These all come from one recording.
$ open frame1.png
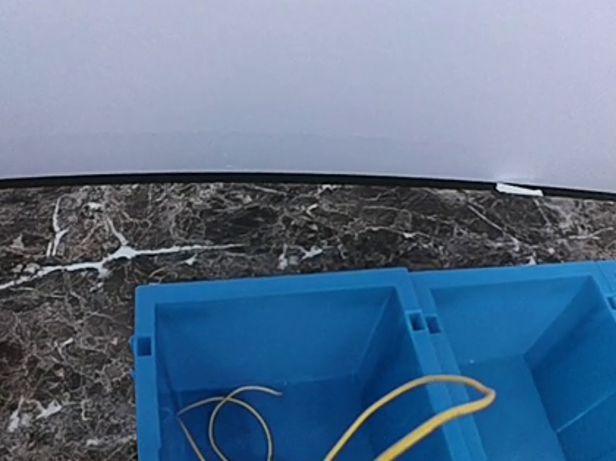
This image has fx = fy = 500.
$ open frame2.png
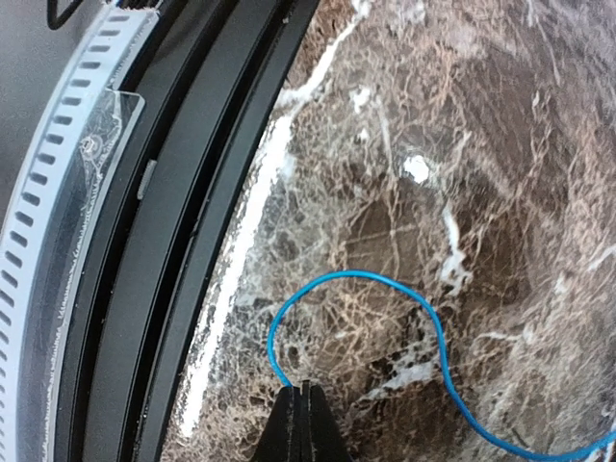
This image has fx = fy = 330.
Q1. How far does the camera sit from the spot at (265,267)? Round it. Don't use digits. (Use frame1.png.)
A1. Forty-two centimetres

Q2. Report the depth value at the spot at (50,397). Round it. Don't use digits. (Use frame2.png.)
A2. Eleven centimetres

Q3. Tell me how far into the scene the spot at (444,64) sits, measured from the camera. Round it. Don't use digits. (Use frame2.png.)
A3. Twelve centimetres

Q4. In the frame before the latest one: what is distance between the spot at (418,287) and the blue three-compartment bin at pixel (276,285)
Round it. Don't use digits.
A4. Eight centimetres

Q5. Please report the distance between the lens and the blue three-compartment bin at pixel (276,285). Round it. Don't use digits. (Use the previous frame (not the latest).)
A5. Twenty-seven centimetres

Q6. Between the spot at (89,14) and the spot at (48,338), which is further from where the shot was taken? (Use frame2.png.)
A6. The spot at (89,14)

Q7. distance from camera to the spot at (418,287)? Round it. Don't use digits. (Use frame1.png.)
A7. Twenty-eight centimetres

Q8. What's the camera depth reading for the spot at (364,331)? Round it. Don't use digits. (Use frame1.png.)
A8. Thirty-one centimetres

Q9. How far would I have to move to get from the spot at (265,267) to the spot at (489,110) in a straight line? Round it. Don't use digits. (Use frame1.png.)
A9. Twenty-nine centimetres

